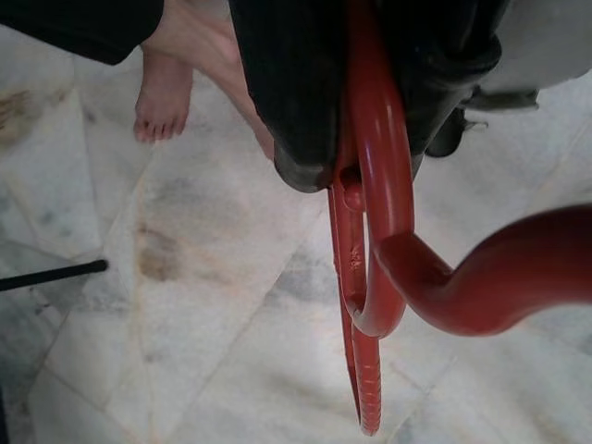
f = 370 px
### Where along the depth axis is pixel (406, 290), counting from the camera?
2.6 inches

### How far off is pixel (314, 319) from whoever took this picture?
25.8 inches

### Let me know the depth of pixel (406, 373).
24.9 inches

